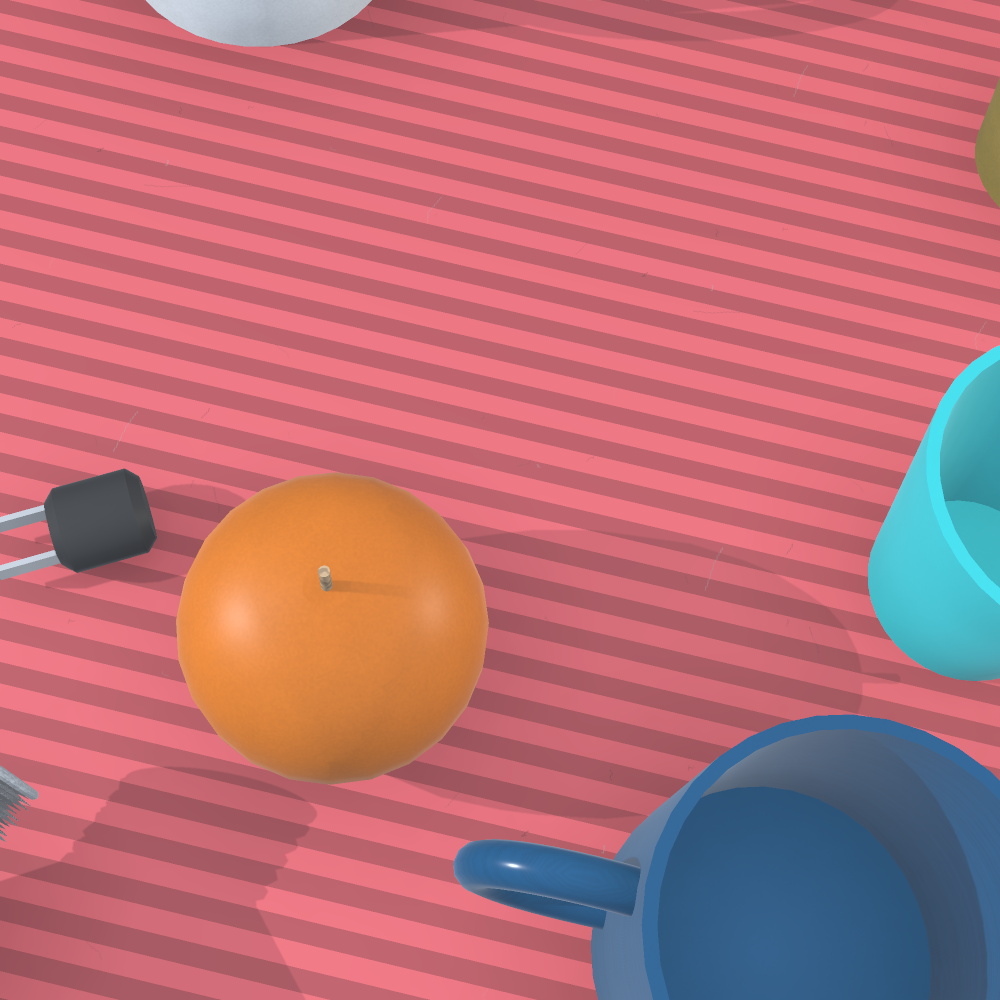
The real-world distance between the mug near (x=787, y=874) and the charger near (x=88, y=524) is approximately 19.4 cm.
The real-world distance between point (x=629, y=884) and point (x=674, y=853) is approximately 7.0 cm.
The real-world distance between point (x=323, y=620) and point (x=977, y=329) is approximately 22.1 cm.
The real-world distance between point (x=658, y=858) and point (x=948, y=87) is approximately 28.0 cm.
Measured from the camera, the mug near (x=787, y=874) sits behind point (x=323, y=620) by 4.9 cm.
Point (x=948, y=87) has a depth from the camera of 43.5 cm.
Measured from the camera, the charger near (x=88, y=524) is 34.8 cm away.
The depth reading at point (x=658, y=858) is 26.9 cm.
